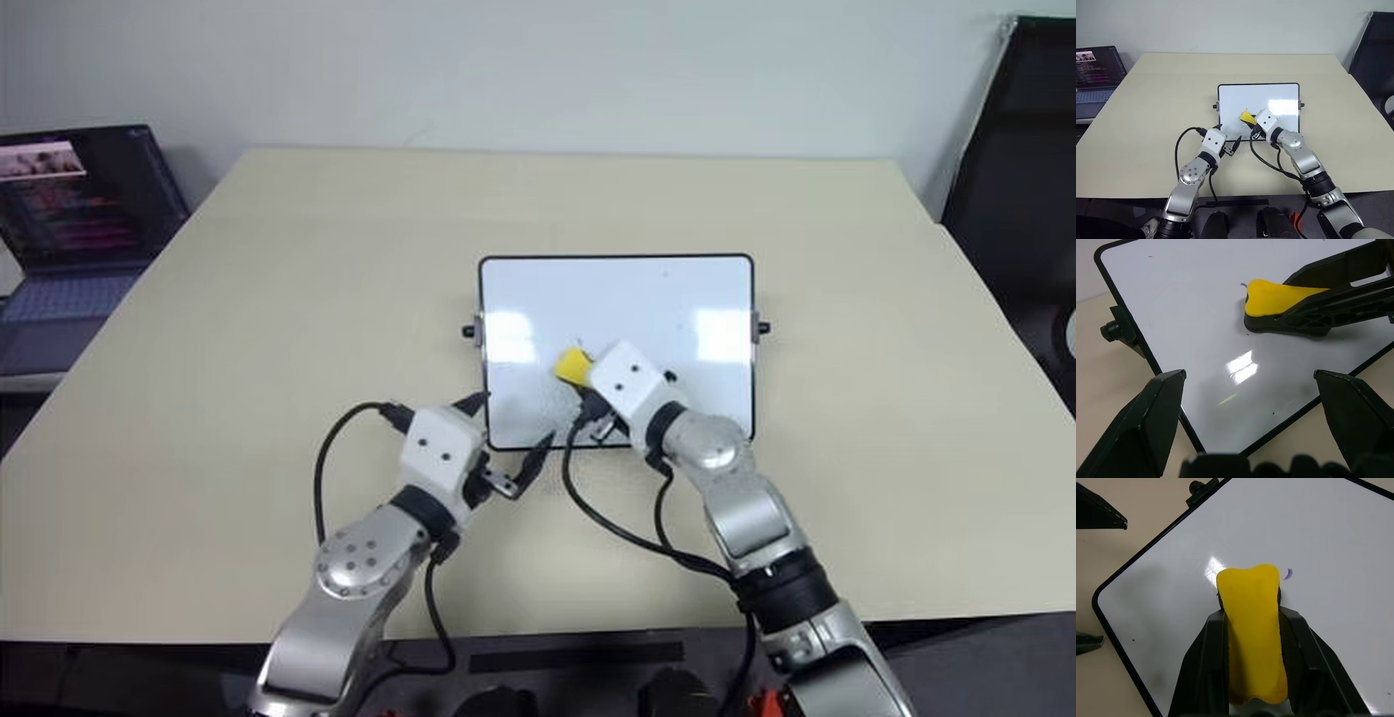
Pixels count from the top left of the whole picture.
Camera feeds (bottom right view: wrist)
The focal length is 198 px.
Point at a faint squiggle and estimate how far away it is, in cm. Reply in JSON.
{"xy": [1211, 567], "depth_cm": 13.1}
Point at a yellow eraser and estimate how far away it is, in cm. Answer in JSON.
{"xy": [1251, 607], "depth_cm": 9.4}
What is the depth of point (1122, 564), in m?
0.143
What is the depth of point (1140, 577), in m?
0.137
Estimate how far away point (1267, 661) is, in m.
0.087
